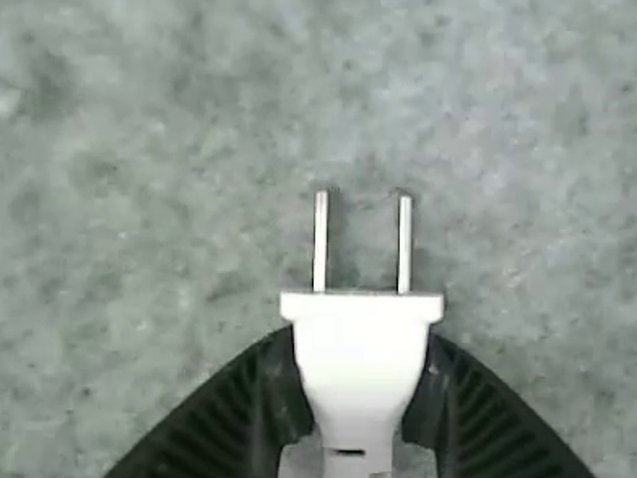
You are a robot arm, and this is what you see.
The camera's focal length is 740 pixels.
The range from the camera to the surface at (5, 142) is 13cm.
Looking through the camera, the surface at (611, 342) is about 14cm away.
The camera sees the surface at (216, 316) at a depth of 14cm.
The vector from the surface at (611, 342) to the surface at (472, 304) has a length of 3cm.
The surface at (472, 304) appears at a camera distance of 14cm.
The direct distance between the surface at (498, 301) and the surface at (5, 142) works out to 9cm.
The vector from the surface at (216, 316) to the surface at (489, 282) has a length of 5cm.
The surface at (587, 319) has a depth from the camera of 14cm.
